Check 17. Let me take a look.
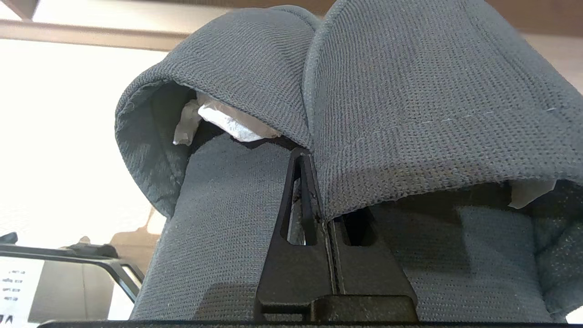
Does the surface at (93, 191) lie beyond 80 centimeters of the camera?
no
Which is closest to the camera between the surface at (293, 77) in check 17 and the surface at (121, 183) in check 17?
the surface at (293, 77) in check 17
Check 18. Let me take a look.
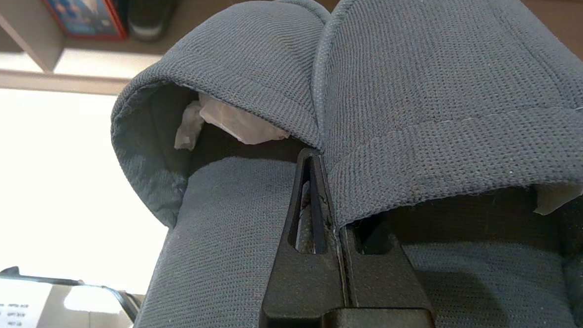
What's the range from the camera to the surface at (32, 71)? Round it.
72 centimeters
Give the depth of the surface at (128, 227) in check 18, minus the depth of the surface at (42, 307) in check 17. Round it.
32 centimeters
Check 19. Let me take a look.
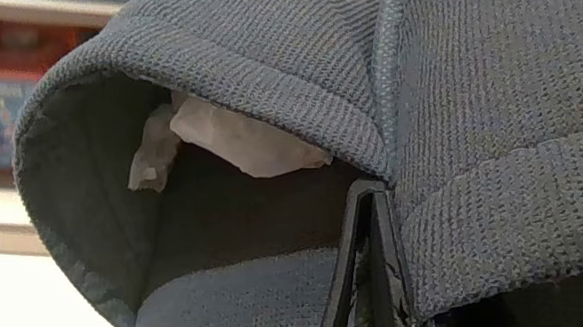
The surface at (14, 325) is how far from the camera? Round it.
85 centimeters
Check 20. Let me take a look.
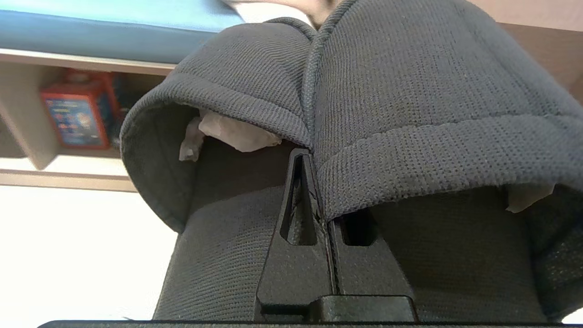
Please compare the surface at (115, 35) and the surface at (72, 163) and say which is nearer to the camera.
the surface at (115, 35)
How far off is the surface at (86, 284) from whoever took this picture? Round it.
70 centimeters
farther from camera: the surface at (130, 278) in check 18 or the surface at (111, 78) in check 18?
the surface at (111, 78) in check 18
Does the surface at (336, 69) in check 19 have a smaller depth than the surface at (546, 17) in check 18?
yes
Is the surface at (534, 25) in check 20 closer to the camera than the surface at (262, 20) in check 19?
no
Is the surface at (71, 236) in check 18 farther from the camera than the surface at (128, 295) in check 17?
yes
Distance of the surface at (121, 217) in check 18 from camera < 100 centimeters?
yes
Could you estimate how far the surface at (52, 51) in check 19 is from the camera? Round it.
93 centimeters
